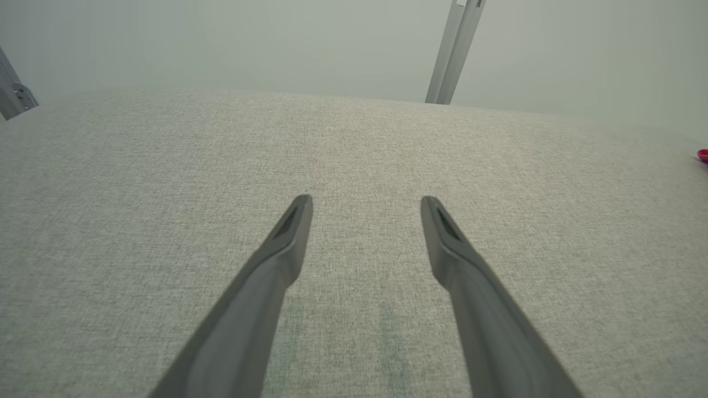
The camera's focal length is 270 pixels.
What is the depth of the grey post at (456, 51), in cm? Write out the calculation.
Physical size ≈ 7.1 cm
Edges: (439, 47), (467, 54)
Apparent size = sqrt((467 - 439)^2 + (54 - 47)^2) = 29 px
Depth = focal length * physical size / apparent size = 270 * 7.1 / 29 = 66.1 cm
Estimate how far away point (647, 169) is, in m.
0.299
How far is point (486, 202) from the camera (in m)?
0.213
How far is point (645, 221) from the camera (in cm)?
22.1
